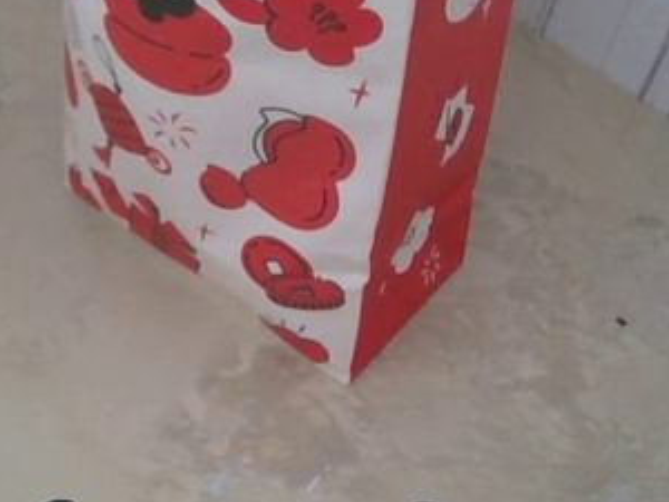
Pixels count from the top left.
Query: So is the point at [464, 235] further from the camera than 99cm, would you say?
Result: No.
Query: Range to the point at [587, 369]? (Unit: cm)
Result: ~46.3cm.
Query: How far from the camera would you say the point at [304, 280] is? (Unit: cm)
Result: ~39.4cm.
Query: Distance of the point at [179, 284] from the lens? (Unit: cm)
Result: ~46.9cm.
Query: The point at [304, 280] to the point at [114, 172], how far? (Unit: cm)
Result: ~10.9cm.
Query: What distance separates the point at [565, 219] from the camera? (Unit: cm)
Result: ~53.4cm.
